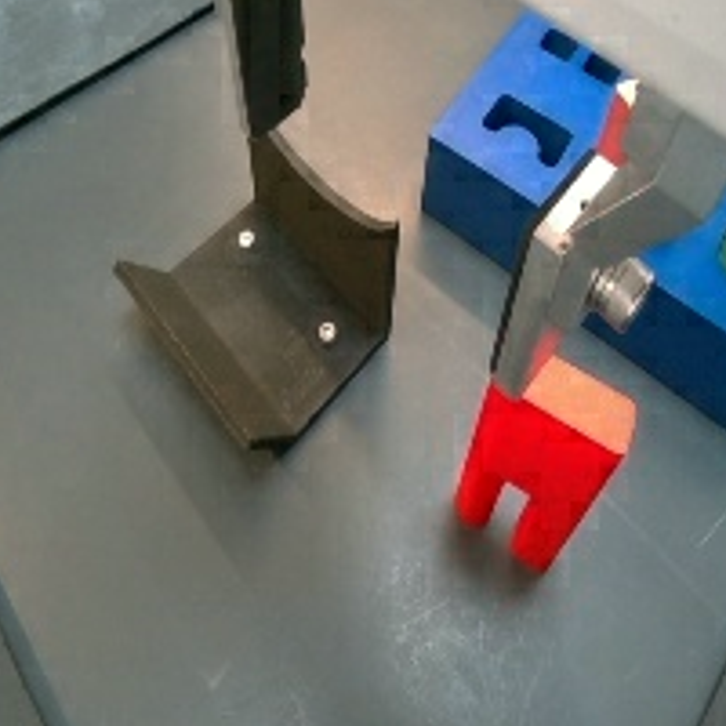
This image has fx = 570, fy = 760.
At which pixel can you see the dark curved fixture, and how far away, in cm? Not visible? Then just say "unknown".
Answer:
(266, 317), 34 centimetres
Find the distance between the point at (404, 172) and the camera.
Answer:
40 centimetres
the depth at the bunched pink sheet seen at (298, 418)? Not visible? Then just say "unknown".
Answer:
unknown
